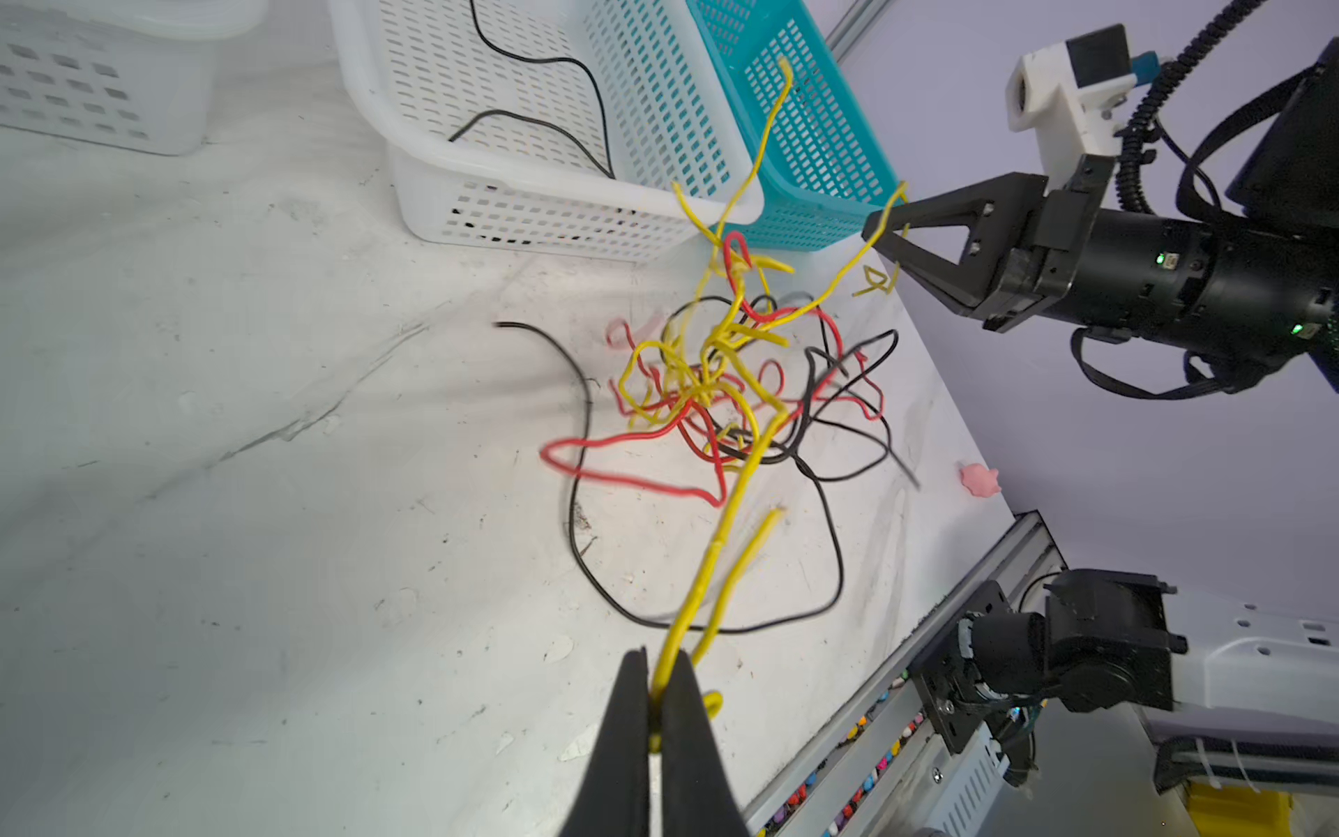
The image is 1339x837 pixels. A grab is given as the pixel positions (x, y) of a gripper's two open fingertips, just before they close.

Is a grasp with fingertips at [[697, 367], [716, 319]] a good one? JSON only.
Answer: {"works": true}

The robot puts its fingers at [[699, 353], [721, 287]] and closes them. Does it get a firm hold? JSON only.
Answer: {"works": false, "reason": "blocked"}

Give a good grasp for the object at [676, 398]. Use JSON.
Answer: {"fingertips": [[679, 345], [769, 409]]}

